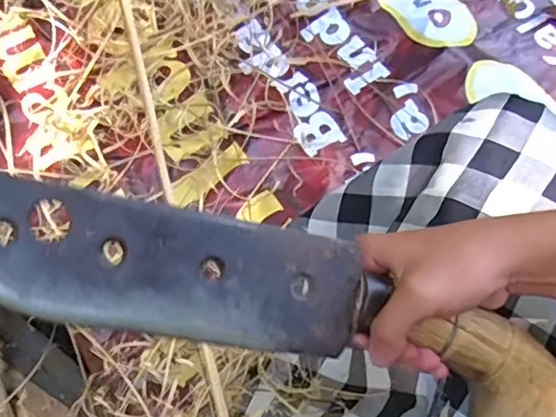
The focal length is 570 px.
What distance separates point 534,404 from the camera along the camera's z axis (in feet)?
1.152

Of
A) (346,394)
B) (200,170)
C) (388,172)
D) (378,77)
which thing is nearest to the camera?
(346,394)

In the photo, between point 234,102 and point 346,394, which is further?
point 234,102

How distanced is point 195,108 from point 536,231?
1.457 ft

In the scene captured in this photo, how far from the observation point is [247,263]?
12.32 inches

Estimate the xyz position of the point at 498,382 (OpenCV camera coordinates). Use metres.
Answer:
(0.135, 0.107, 0.347)

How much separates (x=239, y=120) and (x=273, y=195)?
0.107 m

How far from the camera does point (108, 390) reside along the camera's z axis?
58.3cm

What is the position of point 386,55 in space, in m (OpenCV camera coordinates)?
(0.138, -0.193, 0.726)

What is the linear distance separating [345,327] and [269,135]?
15.38 inches

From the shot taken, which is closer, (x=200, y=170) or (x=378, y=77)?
(x=200, y=170)

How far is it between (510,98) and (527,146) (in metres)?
0.048

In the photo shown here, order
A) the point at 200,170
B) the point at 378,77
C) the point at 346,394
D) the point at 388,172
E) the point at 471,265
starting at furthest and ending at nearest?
the point at 378,77 > the point at 200,170 > the point at 388,172 > the point at 346,394 > the point at 471,265

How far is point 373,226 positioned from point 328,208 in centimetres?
4.7

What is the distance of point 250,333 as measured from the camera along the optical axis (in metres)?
0.316

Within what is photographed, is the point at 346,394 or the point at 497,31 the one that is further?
the point at 497,31

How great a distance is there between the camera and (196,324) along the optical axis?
1.006 ft

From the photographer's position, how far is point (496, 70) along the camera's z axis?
708 mm

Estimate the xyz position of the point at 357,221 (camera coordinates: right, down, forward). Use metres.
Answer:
(0.075, 0.012, 0.536)

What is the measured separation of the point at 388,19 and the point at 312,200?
11.05 inches

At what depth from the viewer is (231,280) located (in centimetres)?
31.1

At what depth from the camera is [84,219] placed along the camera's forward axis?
0.947 feet

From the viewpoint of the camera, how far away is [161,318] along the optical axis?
301 mm
